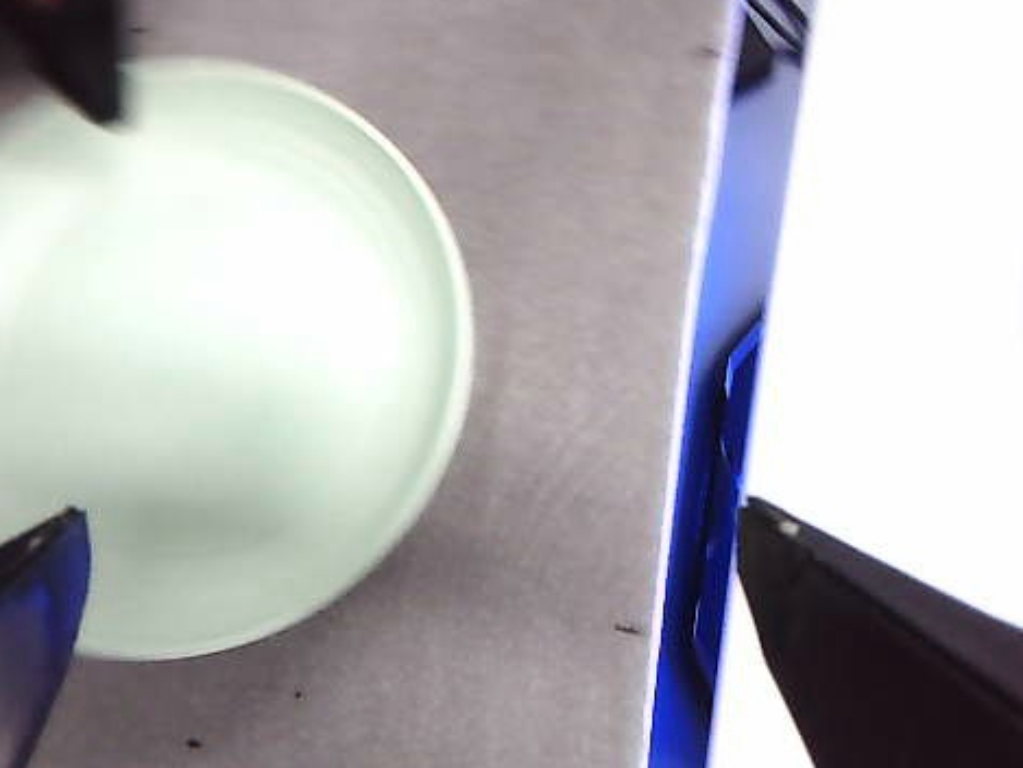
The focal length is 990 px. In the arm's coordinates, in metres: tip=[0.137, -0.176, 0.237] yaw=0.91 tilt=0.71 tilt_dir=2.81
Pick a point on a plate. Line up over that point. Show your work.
Plate: at (173, 358)
Going straight down, the gripper lands at: (605, 622)
Gap right in the image ≈ -0.142 m
Gap up in the image ≈ 0.091 m
Image right, in the arm's axes = (cos(yaw), sin(yaw)) = (cos(0.91), sin(0.91)) = (0.614, 0.790)
Image up, in the arm's axes = (-sin(yaw), cos(yaw)) = (-0.790, 0.614)
Move = gap right × image right + gap up × image up = -0.142 × (0.614, 0.790) + 0.091 × (-0.790, 0.614) = (-0.159, -0.056) m
Target = tip + move = (0.137, -0.176) + (-0.159, -0.056) = (-0.022, -0.232) m
Length of the move = √((-0.159)² + (-0.056)²) = 0.169 m
Lined up to begin with (within 0.02 m)? 0.169 ≥ 0.02, so no
